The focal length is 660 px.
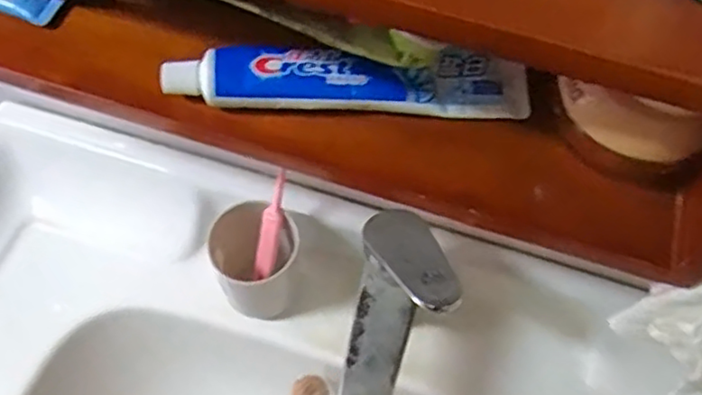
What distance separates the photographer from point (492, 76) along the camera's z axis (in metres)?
0.335

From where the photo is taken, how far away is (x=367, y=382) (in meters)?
0.455

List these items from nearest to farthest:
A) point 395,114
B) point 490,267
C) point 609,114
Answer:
point 609,114 → point 395,114 → point 490,267

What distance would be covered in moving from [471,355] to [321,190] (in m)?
0.200

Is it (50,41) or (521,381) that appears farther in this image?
(521,381)

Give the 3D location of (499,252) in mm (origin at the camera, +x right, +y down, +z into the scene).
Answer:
(127, 47, 568)

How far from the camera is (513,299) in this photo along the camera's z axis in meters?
0.581

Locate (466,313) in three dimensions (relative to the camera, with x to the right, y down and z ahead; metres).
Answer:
(0.101, 0.102, 0.585)

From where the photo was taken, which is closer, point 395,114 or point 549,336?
point 395,114

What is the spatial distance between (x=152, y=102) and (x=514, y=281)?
1.197ft

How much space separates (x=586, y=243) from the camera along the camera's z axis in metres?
0.312

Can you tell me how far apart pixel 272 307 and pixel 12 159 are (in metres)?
0.279

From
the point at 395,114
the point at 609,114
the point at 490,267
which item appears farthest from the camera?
the point at 490,267

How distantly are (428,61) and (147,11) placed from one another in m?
0.153

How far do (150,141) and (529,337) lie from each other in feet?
1.269

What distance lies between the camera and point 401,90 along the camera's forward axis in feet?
1.066

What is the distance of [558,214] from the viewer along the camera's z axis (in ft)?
1.036

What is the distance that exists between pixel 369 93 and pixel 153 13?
12.7cm

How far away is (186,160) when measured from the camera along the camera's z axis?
60.9 centimetres

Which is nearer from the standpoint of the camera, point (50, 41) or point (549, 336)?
point (50, 41)

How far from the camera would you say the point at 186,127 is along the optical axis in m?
0.336

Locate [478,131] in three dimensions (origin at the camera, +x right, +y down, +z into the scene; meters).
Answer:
(0.064, -0.033, 0.330)

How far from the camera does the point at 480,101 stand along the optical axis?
0.333m
